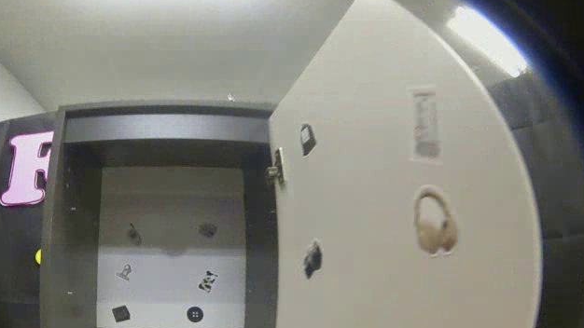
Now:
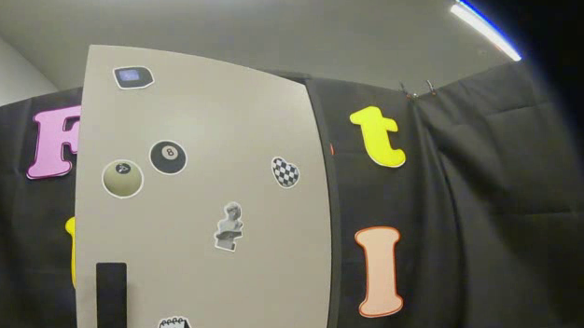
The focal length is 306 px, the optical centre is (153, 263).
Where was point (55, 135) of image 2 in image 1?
[30, 161]
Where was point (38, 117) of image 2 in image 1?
[15, 141]
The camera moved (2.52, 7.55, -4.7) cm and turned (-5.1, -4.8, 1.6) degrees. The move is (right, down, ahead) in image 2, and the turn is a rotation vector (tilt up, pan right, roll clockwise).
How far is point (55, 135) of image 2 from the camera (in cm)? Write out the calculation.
Match in image 1: (30, 161)
Lens distortion: too large to triangulate
Estimated depth ≈ 81.8 cm
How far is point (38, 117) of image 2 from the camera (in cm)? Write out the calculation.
Match in image 1: (15, 141)
Lens distortion: too large to triangulate
Estimated depth ≈ 84.3 cm
